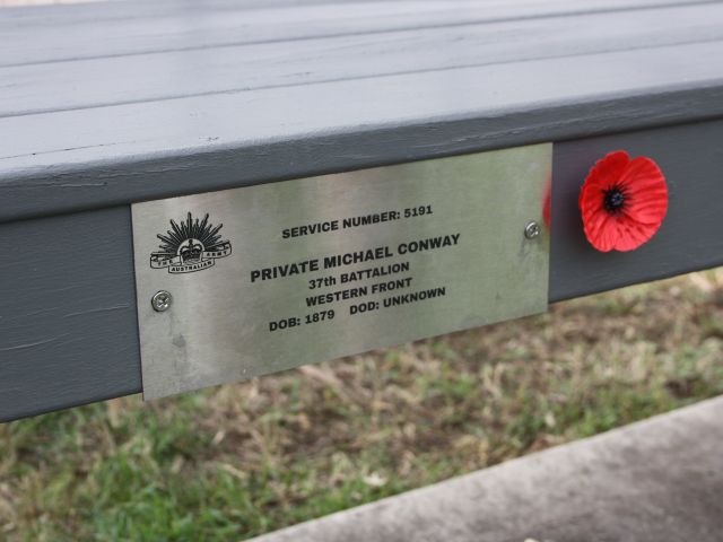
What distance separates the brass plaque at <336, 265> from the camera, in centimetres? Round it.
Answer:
61
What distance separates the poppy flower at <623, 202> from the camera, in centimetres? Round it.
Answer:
65
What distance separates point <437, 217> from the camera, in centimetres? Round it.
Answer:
63
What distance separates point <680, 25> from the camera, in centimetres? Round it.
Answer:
78
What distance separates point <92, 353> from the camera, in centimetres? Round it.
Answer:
57
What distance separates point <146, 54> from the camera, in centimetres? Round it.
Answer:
69
